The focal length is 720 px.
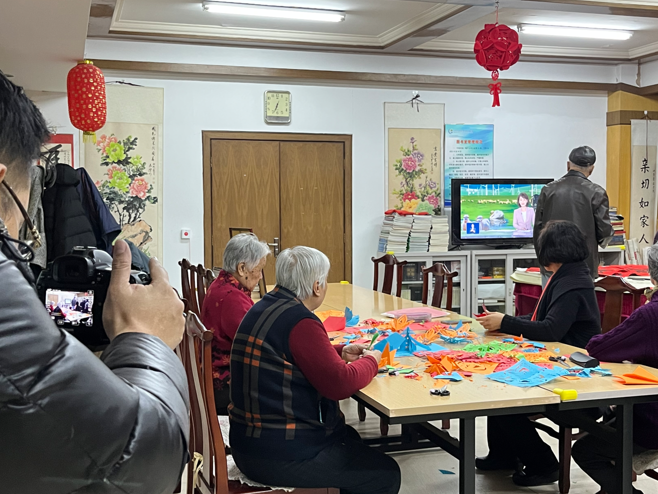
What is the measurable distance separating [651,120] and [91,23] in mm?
6029

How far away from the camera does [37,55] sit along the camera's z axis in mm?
5158

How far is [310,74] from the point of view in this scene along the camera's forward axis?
7.11m

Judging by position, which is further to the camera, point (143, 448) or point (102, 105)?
point (102, 105)

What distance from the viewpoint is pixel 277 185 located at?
286 inches

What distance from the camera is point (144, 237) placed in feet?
22.4

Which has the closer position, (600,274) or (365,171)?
(600,274)

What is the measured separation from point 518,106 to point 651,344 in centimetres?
569

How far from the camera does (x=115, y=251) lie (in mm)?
962

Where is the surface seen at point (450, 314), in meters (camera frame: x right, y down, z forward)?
(0.67, 0.37, 3.99)

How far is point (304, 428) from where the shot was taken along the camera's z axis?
2301 millimetres

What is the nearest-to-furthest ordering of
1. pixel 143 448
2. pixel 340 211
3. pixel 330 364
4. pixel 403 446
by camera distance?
1. pixel 143 448
2. pixel 330 364
3. pixel 403 446
4. pixel 340 211

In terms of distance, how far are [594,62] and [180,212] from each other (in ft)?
15.7

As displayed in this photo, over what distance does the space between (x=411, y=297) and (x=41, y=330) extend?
6.93 metres

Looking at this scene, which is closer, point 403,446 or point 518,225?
point 403,446

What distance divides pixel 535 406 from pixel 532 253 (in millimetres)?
5692

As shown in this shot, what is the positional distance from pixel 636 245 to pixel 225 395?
5767mm

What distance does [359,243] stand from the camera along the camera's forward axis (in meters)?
7.53

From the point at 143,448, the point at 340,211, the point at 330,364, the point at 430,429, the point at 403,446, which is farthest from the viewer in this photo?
the point at 340,211

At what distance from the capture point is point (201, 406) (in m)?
2.43

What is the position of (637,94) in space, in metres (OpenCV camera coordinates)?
(3.49, -1.72, 8.13)

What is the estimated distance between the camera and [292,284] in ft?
8.09

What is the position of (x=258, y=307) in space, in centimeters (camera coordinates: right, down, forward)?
(-24, 20, 242)
